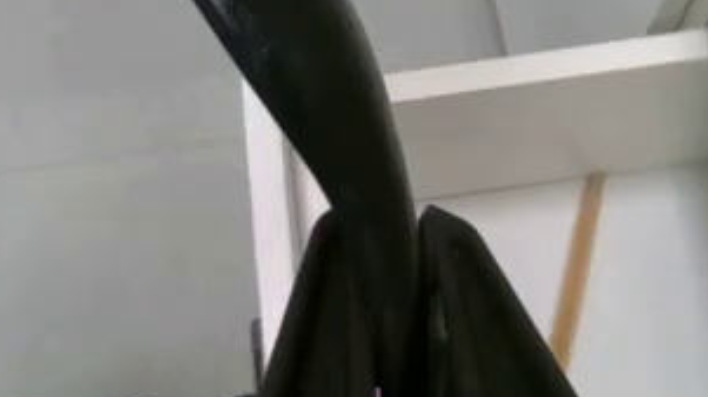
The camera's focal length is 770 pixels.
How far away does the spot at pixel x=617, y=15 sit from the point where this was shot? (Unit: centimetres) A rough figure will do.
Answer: 52
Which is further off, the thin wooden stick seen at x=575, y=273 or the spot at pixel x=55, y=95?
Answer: spot at pixel x=55, y=95
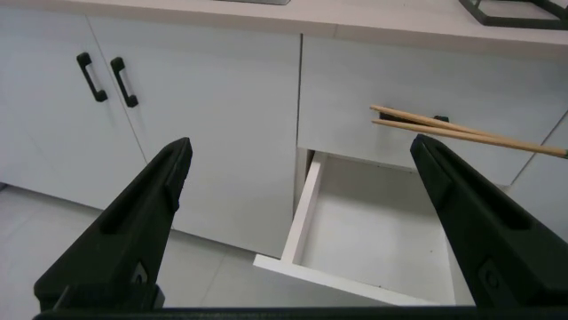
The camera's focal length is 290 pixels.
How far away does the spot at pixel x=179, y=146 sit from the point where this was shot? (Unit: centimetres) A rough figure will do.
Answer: 12
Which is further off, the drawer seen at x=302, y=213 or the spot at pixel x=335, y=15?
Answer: drawer seen at x=302, y=213
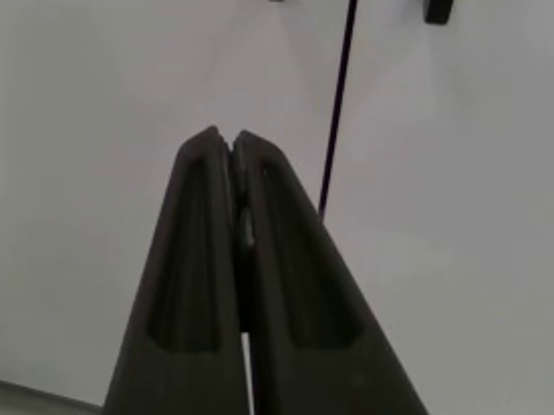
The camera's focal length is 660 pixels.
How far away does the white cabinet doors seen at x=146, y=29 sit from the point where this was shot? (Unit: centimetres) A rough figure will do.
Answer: 39
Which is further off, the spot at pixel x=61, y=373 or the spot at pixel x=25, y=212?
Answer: spot at pixel x=61, y=373
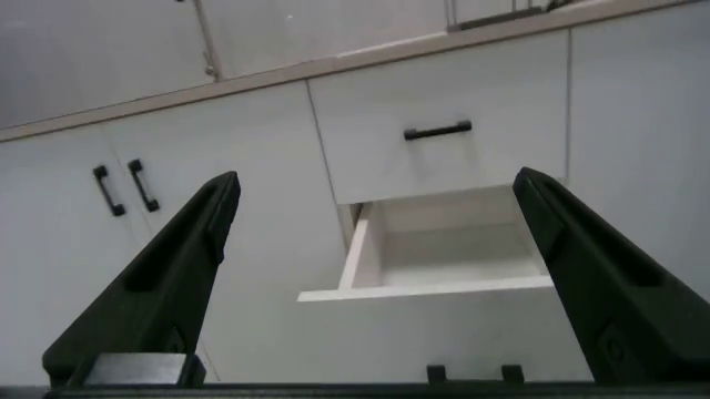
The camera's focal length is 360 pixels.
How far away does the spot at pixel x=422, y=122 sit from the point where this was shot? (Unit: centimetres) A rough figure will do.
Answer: 57
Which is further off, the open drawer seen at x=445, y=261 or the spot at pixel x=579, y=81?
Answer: open drawer seen at x=445, y=261
